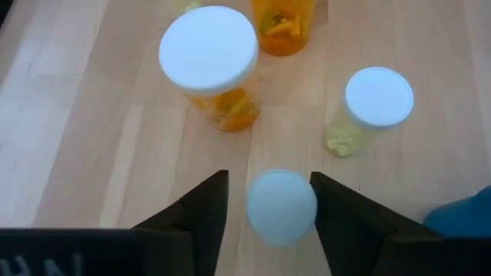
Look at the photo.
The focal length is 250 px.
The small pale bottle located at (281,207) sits 23 millimetres from the gripper's fingertips.
